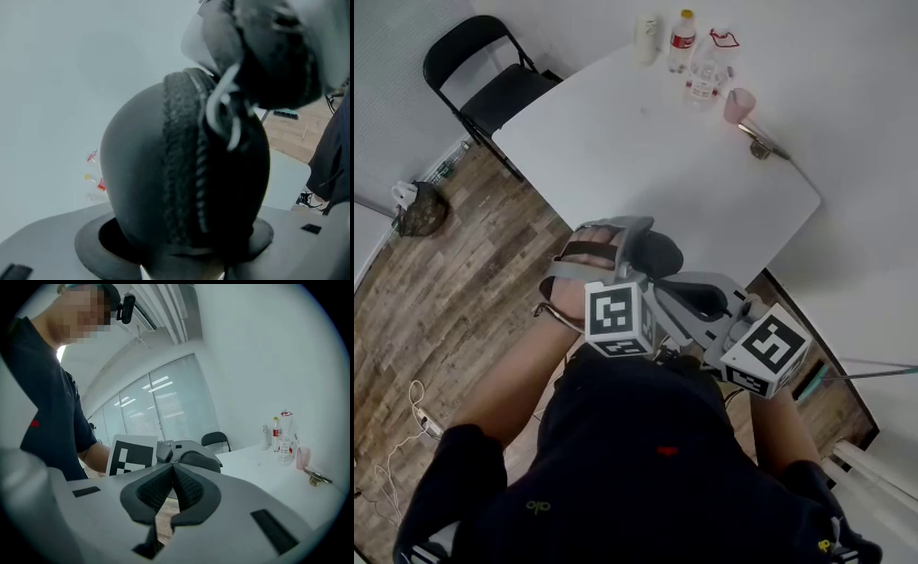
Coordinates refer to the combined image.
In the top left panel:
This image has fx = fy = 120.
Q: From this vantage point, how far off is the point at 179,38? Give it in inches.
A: Roughly 19.9 inches.
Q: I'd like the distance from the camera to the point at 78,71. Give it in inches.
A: Roughly 14.9 inches.
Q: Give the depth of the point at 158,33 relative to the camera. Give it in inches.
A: Roughly 18.1 inches.
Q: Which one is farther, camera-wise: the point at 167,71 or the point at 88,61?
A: The point at 167,71.
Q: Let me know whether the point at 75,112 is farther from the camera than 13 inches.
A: Yes.
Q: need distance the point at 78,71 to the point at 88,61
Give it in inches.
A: Roughly 2.6 inches.
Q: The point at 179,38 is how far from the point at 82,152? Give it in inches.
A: Roughly 30.4 inches.
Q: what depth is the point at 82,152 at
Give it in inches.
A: Roughly 19.2 inches.
